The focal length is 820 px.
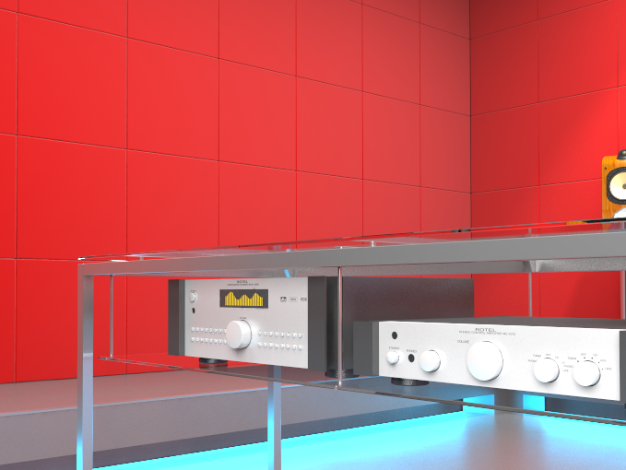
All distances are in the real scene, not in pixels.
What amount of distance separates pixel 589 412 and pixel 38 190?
286 cm

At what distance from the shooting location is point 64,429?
253 cm

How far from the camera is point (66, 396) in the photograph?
2.81 metres

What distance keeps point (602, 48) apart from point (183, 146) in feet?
8.13

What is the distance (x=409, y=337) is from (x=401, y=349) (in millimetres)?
23

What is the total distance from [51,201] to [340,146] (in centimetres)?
173

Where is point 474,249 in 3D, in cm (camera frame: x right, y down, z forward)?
(19, 2, 98)

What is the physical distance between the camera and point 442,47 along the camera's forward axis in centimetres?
519

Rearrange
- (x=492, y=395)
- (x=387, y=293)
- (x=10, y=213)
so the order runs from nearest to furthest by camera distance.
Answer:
1. (x=492, y=395)
2. (x=387, y=293)
3. (x=10, y=213)

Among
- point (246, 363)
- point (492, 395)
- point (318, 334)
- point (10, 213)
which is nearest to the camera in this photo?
point (492, 395)

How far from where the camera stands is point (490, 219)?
5.20 m

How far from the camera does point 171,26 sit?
3.84 meters

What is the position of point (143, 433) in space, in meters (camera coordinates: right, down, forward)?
(-0.57, 0.67, 2.72)

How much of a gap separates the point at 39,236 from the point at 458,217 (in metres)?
2.78

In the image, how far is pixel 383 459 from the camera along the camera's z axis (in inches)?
117

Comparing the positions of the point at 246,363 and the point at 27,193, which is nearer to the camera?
the point at 246,363

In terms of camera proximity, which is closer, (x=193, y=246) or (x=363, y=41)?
(x=193, y=246)

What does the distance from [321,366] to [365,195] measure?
348 cm

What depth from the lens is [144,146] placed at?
3.70m

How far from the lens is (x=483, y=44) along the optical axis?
531 centimetres

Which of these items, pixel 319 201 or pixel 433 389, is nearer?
pixel 433 389

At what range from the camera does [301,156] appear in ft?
14.3

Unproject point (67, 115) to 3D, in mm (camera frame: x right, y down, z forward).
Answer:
(-1036, -503, 3461)
